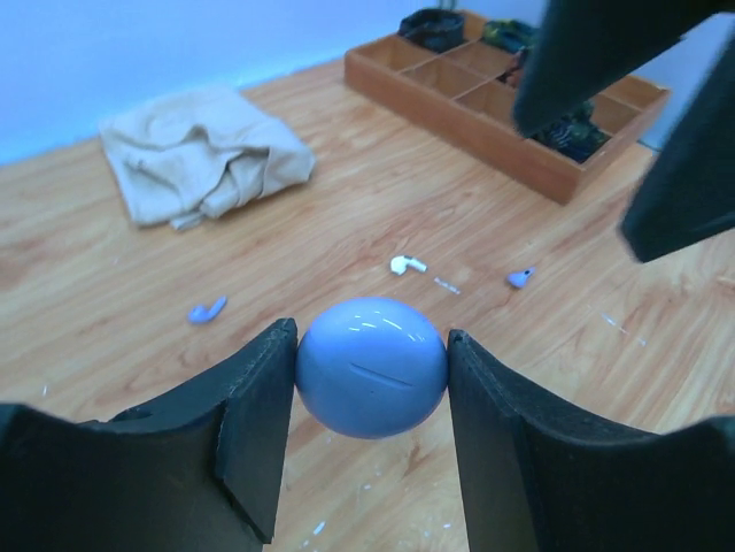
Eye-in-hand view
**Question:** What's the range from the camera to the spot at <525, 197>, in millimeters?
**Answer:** 495 mm

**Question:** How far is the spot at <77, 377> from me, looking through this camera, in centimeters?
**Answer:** 32.6 cm

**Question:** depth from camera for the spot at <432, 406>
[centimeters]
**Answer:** 13.9 cm

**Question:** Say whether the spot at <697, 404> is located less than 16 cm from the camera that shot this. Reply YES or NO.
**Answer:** NO

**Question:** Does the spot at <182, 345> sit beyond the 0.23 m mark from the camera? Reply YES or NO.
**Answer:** YES

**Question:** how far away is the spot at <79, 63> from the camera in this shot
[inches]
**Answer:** 19.4 in

